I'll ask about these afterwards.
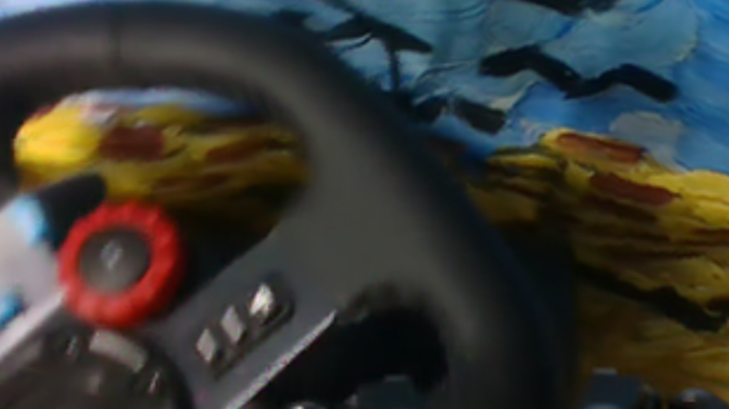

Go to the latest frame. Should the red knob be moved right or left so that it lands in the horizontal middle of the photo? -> Right.
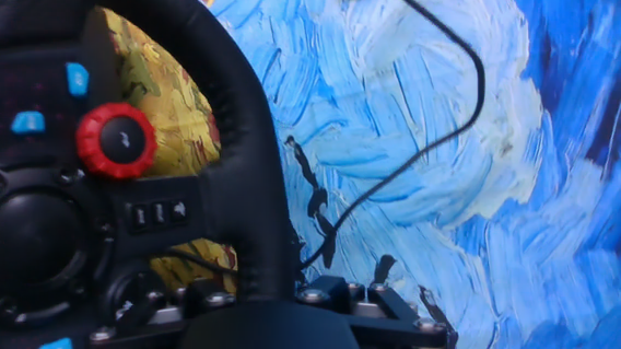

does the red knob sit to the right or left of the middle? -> Left.
